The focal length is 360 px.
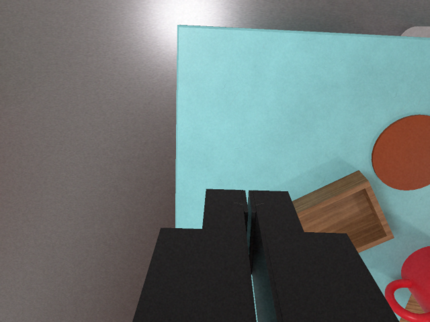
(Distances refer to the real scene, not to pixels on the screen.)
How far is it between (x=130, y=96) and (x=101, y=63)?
116mm

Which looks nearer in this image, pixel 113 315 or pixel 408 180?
pixel 408 180

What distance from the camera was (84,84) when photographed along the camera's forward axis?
3.370 feet

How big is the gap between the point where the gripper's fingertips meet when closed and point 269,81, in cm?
26.6

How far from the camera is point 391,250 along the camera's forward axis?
43.6 cm

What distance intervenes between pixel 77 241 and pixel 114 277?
0.182 meters

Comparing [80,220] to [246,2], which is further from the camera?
[80,220]

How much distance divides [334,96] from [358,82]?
0.088 feet

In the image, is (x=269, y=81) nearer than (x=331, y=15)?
Yes

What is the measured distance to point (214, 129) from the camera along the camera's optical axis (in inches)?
15.25

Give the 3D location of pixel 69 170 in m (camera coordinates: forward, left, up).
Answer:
(1.126, 0.455, -0.030)

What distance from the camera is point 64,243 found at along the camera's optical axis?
1.225 meters

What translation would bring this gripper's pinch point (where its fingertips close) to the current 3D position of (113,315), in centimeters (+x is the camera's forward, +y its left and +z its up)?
(120.7, 38.3, -55.0)

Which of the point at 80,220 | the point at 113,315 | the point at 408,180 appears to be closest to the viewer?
the point at 408,180

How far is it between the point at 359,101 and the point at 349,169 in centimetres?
7.6

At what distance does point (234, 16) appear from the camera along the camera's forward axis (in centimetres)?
95.2

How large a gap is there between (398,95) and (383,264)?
20.9cm

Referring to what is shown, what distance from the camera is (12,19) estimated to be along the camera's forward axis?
96.9cm

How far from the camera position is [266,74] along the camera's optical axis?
1.198 ft

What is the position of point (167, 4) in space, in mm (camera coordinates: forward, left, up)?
(947, 126, 409)

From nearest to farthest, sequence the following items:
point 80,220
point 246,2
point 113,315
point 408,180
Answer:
point 408,180
point 246,2
point 80,220
point 113,315

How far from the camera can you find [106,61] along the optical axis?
1.003 meters

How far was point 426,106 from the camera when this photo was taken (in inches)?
14.66

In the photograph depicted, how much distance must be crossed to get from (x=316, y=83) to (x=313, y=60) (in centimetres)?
2.3

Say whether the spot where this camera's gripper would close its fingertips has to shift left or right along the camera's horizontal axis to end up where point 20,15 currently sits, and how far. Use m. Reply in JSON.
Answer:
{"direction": "left", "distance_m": 0.530}

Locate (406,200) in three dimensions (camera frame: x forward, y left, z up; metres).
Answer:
(0.412, -0.218, -0.046)

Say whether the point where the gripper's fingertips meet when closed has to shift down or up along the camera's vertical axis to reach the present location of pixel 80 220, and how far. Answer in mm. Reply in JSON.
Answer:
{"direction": "down", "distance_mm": 177}
